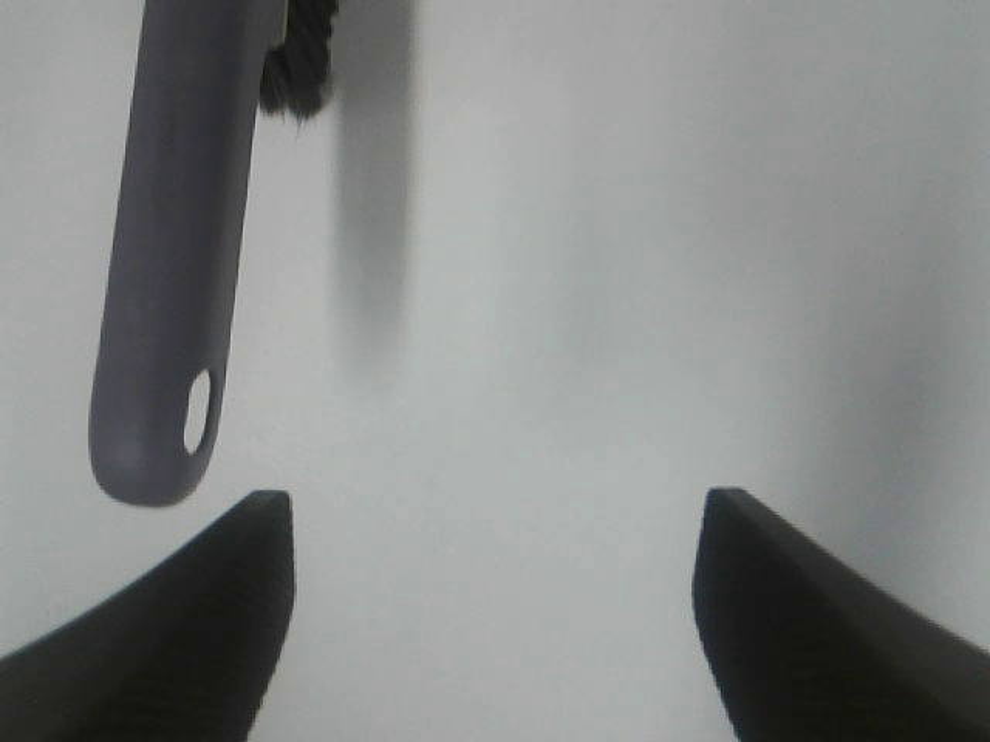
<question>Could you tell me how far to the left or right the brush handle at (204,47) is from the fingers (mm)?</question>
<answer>For the brush handle at (204,47): 72 mm left.</answer>
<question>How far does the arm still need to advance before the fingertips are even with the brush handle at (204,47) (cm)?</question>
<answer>11.3 cm in the pointing direction.</answer>
